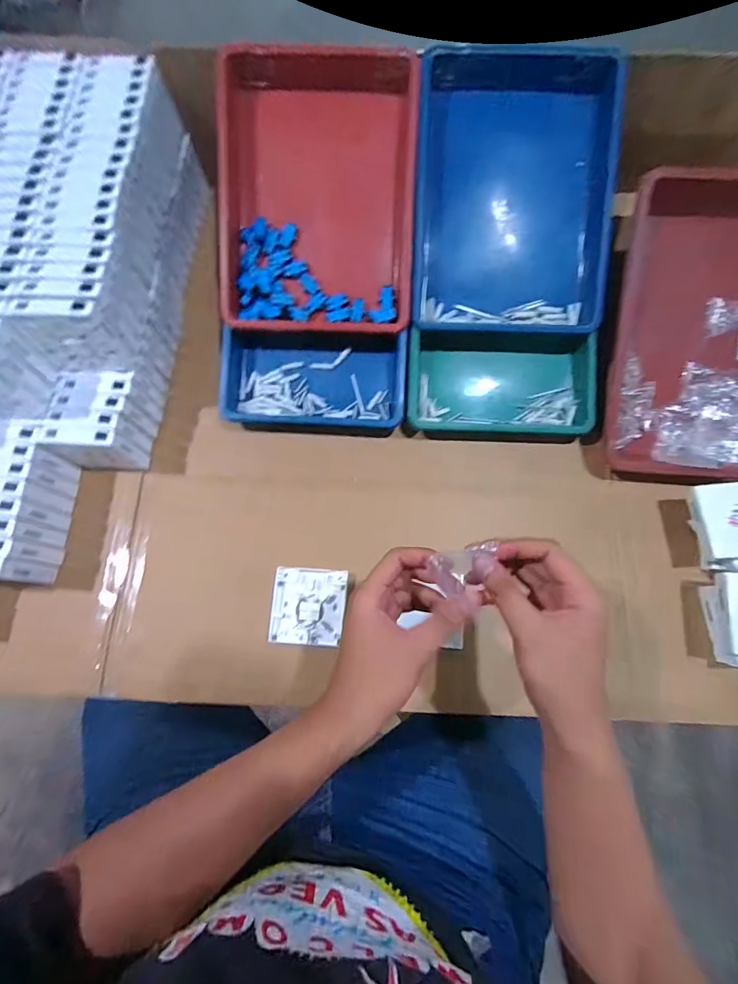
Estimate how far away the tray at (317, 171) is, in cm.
53.4
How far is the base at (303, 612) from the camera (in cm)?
50.7
